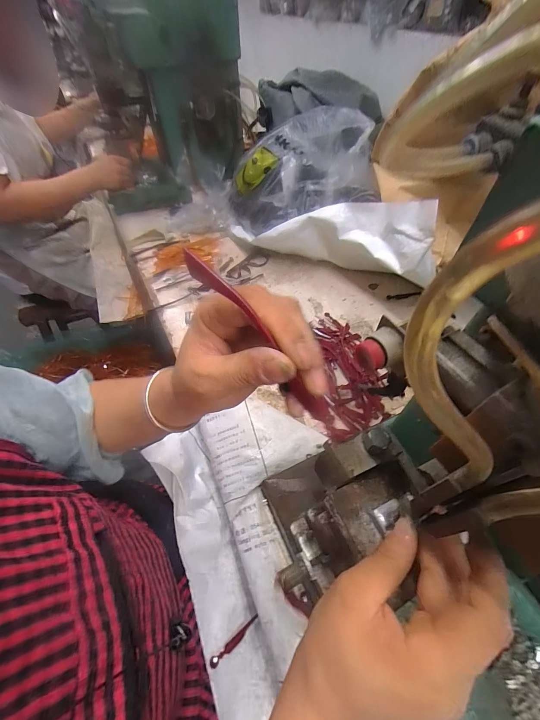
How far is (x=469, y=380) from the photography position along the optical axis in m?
0.145

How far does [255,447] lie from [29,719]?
0.296 meters

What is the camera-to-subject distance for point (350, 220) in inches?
22.06

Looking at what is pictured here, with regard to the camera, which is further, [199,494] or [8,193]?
[8,193]

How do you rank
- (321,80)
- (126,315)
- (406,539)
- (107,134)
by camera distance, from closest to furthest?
(406,539) → (321,80) → (126,315) → (107,134)

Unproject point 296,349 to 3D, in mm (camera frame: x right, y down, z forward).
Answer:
(13, -5, 142)

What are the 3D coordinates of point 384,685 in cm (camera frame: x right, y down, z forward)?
(5.7, 16.2, 14.6)

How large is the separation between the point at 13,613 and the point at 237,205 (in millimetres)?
775

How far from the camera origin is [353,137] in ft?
2.300

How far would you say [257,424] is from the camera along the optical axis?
0.438 meters

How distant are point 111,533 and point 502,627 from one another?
0.917ft

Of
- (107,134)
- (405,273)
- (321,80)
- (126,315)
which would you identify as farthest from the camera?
(107,134)

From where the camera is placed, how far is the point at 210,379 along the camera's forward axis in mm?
165

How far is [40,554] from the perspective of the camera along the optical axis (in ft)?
0.657

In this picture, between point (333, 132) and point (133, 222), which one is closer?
point (333, 132)

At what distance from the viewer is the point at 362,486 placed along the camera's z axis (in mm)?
236

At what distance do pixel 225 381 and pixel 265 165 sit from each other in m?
0.677

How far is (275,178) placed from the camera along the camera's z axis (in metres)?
0.652

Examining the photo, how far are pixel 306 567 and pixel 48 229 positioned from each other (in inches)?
42.27

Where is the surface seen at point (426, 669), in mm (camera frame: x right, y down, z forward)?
(75, 149, 141)

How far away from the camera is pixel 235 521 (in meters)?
0.385

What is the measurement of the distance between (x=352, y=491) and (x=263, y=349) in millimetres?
156
